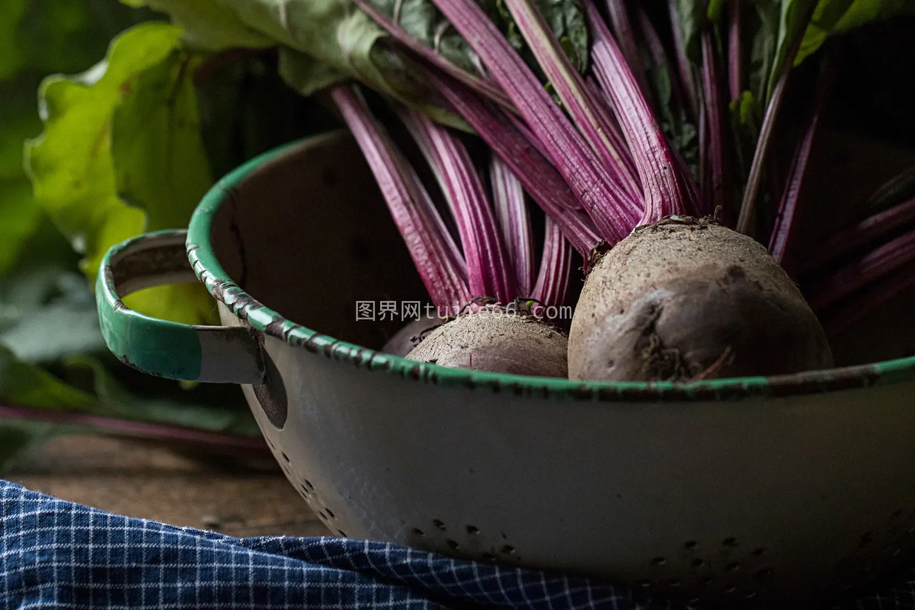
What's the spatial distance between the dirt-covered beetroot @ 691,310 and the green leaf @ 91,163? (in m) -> Roughly 0.305 meters in a straight line.
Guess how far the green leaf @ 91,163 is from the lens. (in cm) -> I'd estimate 59.2 centimeters.
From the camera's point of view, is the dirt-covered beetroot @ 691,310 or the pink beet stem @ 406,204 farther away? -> It's the pink beet stem.
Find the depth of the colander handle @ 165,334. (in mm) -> About 408 millimeters from the camera.
